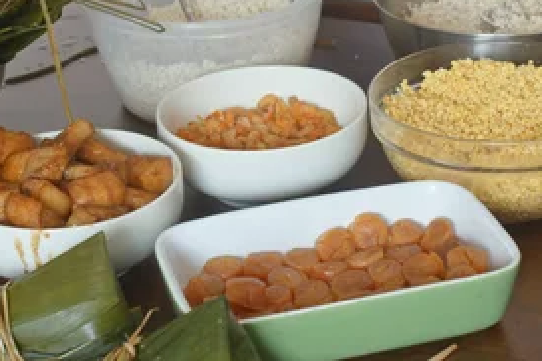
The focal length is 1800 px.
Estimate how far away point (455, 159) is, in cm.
131.0
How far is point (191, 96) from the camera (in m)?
1.45
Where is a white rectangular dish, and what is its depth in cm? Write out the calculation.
Location: (352, 314)
Edge pixels: (161, 266), (515, 278)
Span in pixels = sqrt((515 - 161)**2 + (278 - 266)**2) = 354 px
Actual span ~ 23.4 cm
Depth = focal length * actual span / span in pixels = 1800 * 23.4 / 354 = 119.0 cm
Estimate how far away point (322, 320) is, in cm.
115.7
